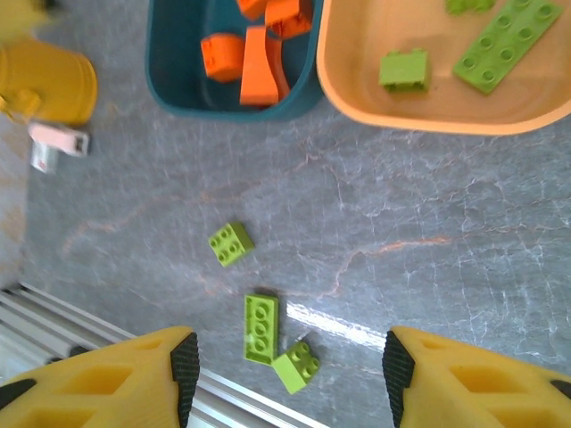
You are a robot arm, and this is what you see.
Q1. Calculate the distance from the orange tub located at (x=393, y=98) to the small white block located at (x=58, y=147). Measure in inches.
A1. Just about 15.6 inches.

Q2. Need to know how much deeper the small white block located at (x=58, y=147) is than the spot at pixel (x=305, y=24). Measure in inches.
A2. Close to 5.1 inches.

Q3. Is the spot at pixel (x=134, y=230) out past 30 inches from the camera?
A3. no

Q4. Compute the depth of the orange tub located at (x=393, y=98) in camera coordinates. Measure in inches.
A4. Estimated at 10.8 inches.

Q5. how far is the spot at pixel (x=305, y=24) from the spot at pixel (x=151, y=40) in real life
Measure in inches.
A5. Estimated: 5.4 inches.

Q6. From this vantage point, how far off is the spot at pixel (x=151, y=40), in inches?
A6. Roughly 12.2 inches from the viewpoint.

